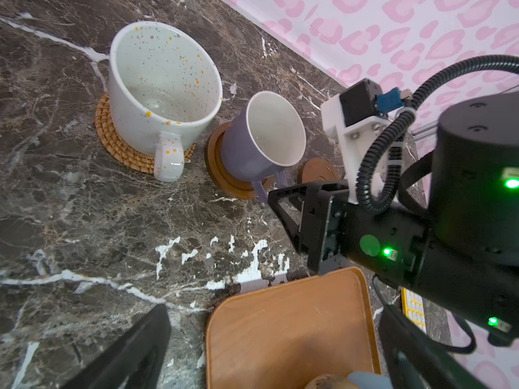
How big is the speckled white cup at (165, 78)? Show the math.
Actual span ~ 9.2 cm
Opposite edges: (165, 24), (165, 132)
Span in the image = 132 - 24 = 108 px
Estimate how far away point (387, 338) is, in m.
0.09
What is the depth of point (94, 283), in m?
0.21
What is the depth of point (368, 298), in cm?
41.1
